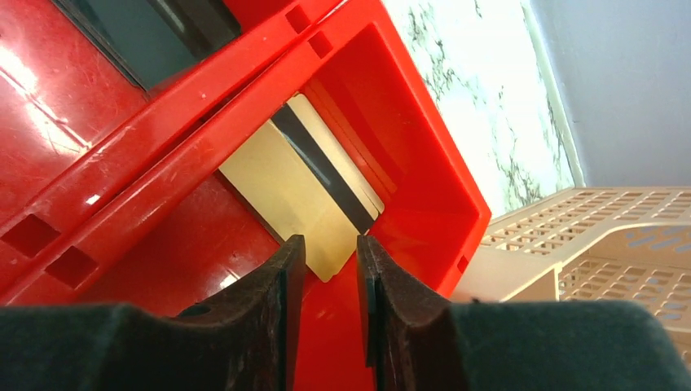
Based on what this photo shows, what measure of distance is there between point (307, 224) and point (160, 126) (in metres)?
0.11

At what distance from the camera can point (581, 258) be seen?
0.41m

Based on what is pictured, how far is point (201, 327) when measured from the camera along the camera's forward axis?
0.04 metres

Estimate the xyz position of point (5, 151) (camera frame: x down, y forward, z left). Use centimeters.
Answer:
(-1.6, 12.3, 12.0)

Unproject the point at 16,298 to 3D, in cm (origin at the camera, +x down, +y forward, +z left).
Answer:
(2.0, 7.0, 6.6)

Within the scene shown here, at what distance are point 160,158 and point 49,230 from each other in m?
0.03

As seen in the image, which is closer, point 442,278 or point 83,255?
point 83,255

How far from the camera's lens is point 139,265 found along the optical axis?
14.9cm

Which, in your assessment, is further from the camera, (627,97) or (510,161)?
(627,97)

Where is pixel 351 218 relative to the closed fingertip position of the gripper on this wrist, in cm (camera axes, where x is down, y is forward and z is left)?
(-0.6, 5.4, -0.9)

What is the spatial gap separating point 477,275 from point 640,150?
33.5 centimetres

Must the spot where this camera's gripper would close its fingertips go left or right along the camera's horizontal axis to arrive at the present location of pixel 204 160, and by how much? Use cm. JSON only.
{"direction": "left", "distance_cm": 3.0}

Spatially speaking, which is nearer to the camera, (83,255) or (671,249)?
(83,255)

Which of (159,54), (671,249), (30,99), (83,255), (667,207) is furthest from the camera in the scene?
(671,249)

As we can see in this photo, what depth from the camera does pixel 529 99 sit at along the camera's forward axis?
0.36 meters

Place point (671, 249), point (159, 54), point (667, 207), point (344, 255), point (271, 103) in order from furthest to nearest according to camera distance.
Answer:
point (671, 249), point (667, 207), point (344, 255), point (159, 54), point (271, 103)

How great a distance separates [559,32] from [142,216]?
439 millimetres

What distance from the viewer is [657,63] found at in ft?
1.09

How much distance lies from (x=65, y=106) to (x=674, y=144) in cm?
50.7

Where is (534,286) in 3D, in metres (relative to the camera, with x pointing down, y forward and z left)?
(0.052, 0.206, -0.110)

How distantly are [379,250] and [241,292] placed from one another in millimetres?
52

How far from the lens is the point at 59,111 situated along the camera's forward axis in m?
0.13

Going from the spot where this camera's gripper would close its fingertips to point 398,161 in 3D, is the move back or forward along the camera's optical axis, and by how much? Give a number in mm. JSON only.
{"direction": "forward", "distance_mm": 26}

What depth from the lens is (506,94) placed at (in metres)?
0.33

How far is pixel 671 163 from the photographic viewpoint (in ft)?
1.24

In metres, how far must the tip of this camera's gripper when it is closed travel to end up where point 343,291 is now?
0.05

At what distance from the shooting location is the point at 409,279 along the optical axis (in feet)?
0.31
